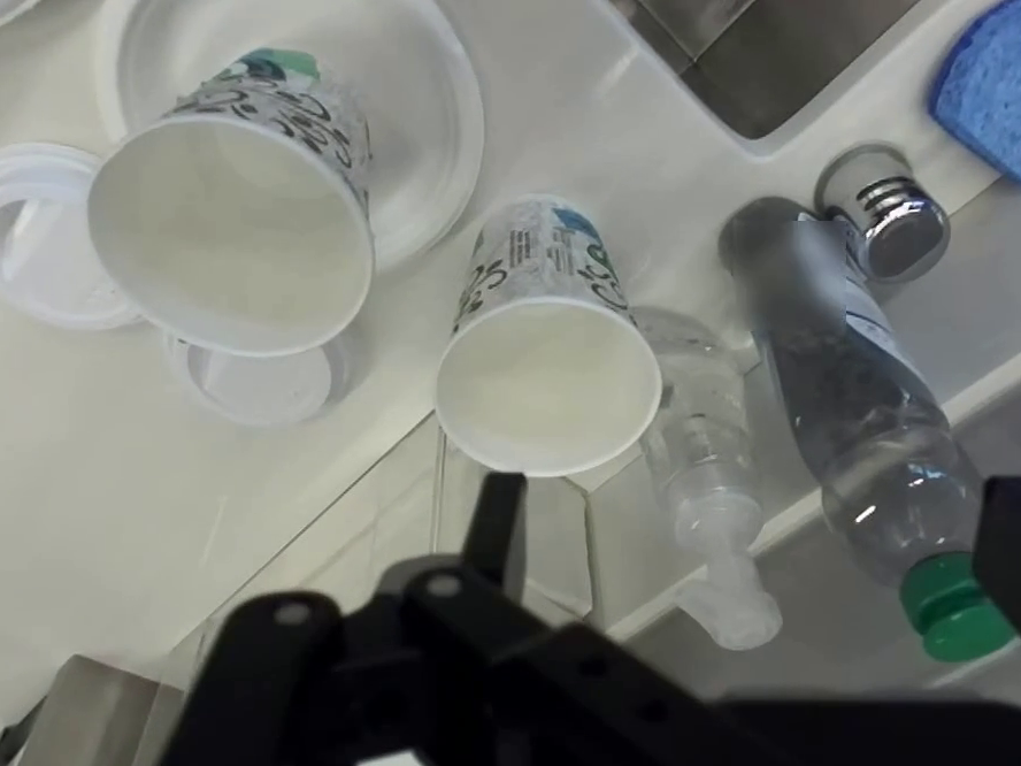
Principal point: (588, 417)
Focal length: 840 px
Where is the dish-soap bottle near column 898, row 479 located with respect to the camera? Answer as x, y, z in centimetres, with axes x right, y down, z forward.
(10.3, 2.1, 28.1)
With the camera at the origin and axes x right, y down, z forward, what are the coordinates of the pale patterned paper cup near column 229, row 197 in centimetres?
(-14.5, -8.8, 33.8)
